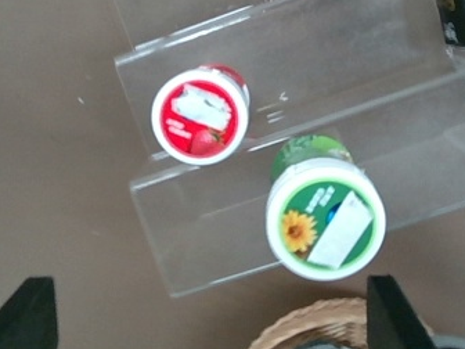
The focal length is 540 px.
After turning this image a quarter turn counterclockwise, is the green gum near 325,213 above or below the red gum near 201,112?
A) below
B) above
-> B)
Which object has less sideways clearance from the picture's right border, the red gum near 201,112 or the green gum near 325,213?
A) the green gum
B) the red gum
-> A)
